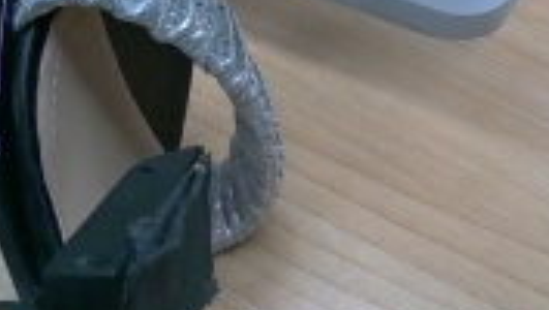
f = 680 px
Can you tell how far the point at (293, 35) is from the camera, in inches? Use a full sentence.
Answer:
The camera is separated from the point at (293, 35) by 10.5 inches.
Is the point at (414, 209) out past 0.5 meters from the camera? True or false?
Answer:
false
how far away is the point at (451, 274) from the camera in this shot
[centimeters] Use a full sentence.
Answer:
Measured from the camera, the point at (451, 274) is 19.5 centimeters away.
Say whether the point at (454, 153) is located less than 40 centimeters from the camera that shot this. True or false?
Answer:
true
